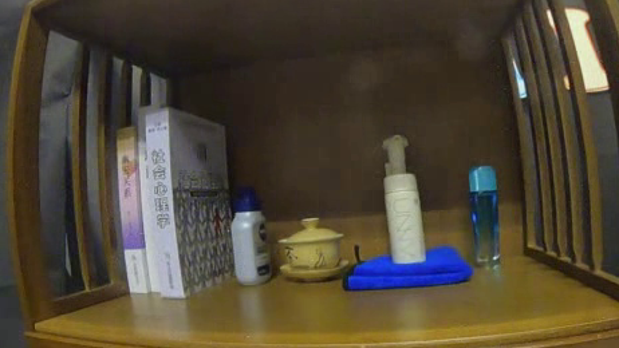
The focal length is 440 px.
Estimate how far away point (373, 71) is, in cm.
63.1
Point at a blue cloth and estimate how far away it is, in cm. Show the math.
Location: (381, 276)
Edges: (348, 277), (466, 262)
Apparent size = √((466 - 348)² + (277 - 262)²) = 119 px
Actual size ≈ 13.0 cm
Distance = focal length × actual size / apparent size = 440 × 13.0 / 119 = 48.1 cm
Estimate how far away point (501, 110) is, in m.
0.600
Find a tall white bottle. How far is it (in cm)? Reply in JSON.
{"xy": [399, 182], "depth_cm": 54.8}
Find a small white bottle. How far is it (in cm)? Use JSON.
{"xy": [249, 249], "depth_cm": 53.3}
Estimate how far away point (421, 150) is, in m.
0.625
